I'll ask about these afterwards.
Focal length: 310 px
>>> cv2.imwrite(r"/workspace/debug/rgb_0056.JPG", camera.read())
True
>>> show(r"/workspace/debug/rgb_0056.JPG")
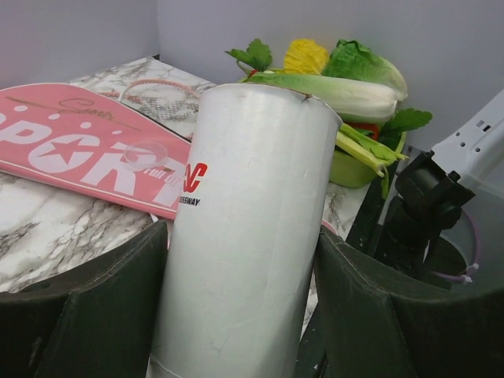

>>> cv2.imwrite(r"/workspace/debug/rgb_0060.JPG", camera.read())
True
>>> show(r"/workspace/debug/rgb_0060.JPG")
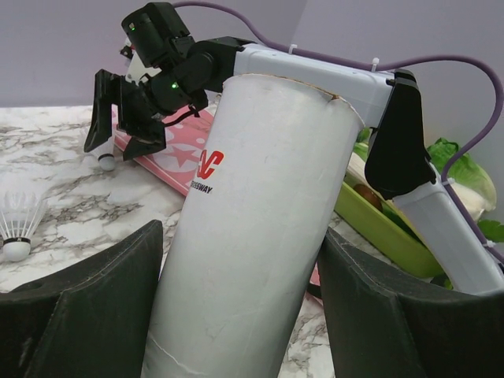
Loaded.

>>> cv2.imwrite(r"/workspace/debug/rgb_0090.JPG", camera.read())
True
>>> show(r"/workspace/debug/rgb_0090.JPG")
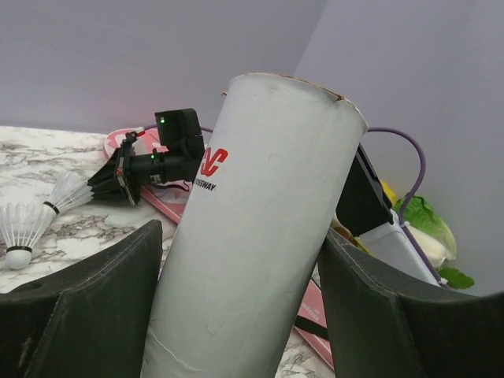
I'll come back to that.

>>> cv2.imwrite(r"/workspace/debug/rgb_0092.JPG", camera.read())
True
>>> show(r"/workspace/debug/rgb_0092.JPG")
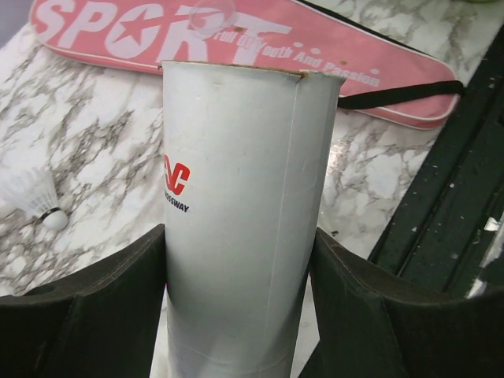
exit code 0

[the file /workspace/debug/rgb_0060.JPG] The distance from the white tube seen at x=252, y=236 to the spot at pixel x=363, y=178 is 21.3 in.
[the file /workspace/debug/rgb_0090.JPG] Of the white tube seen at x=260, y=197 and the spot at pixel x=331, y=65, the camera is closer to the white tube seen at x=260, y=197.
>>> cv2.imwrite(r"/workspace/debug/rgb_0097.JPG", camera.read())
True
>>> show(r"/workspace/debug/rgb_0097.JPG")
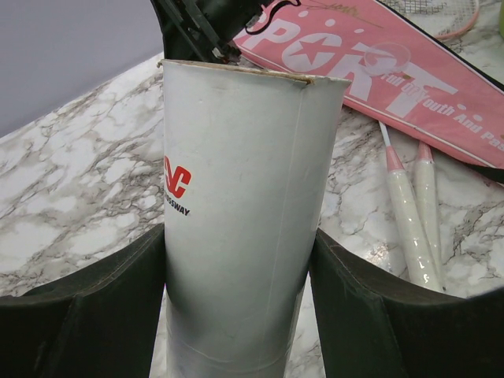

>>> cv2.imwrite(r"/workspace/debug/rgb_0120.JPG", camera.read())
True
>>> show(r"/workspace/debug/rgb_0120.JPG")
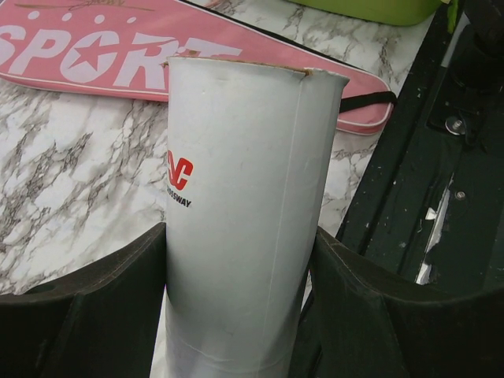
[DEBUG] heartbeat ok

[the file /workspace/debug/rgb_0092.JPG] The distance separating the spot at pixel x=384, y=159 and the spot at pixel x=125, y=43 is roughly 15.7 in.
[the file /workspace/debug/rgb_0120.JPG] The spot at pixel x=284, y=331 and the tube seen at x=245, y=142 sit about 3.1 in from each other.
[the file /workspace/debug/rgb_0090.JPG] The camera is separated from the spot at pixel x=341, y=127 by 4.4 in.
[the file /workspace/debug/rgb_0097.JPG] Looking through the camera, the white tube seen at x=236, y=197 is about 3.8 in away.
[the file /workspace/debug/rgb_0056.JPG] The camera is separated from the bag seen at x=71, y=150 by 18.9 in.
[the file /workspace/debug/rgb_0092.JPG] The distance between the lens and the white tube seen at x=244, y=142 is 3.5 in.
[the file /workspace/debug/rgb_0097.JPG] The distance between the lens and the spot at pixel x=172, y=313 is 4.9 in.
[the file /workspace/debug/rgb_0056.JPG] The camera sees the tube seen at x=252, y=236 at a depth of 4.1 in.
